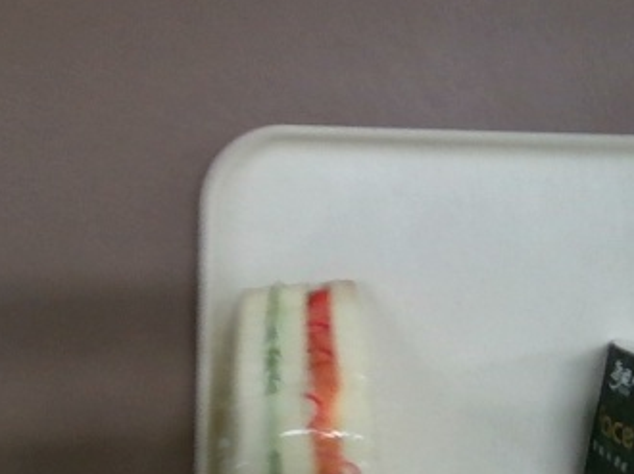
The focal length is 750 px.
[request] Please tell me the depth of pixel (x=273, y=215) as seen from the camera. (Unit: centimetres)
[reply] Its depth is about 32.2 centimetres.
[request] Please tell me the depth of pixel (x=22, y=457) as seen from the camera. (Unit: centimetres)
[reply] Its depth is about 31.9 centimetres.
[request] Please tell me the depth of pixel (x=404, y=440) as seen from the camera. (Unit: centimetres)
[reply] Its depth is about 33.1 centimetres.
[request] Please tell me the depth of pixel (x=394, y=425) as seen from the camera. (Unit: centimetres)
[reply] Its depth is about 33.1 centimetres.
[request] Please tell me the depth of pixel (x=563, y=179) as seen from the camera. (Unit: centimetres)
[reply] Its depth is about 33.2 centimetres.
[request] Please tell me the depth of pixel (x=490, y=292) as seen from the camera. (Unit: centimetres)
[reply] Its depth is about 33.1 centimetres.
